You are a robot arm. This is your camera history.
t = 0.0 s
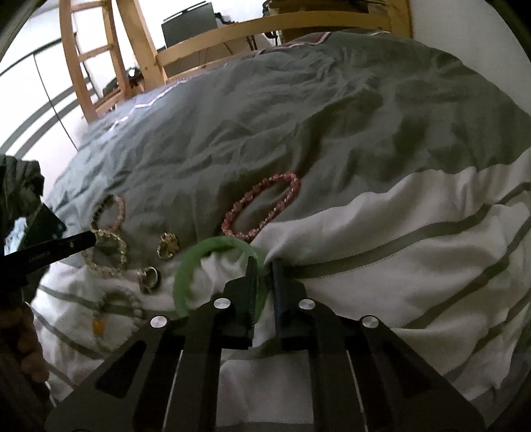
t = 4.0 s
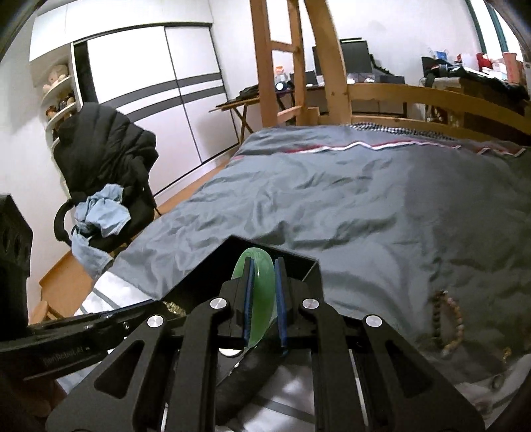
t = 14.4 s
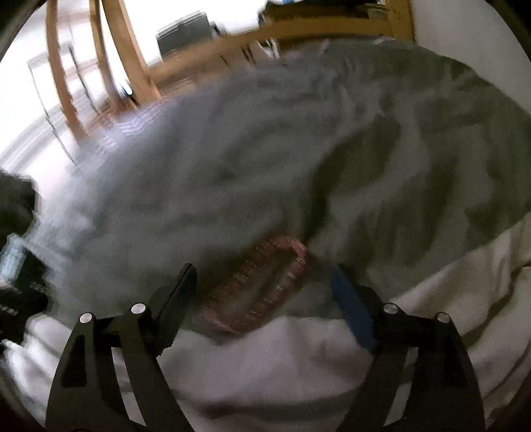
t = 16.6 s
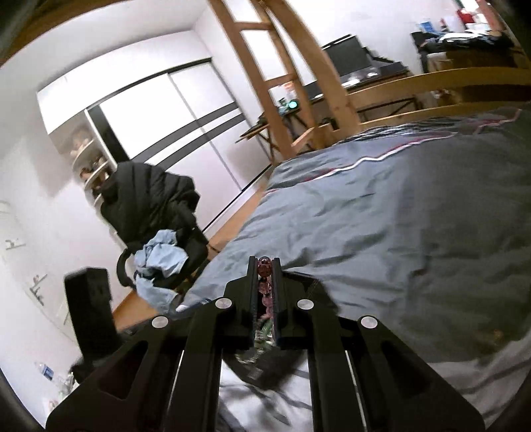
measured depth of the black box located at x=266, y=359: 8.1 inches.
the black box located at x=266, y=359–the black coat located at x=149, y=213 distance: 50.2 inches.
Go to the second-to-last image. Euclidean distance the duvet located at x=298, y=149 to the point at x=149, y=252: 6.8 inches.
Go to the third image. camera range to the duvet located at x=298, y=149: 7.7 inches.
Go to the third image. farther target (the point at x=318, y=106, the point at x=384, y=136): The point at x=318, y=106.
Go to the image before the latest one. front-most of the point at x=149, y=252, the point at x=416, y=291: The point at x=416, y=291.
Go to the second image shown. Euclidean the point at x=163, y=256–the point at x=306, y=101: 31.6 inches.
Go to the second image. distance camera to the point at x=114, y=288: 10.1 inches.
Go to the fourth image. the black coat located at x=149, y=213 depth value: 47.6 inches.
